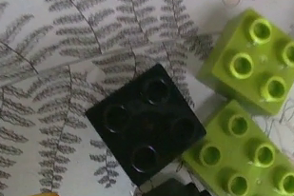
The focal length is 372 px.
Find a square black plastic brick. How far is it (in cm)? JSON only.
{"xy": [149, 126], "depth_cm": 12.7}
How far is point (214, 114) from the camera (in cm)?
14.9
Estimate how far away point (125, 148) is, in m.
0.124
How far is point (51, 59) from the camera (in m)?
0.140
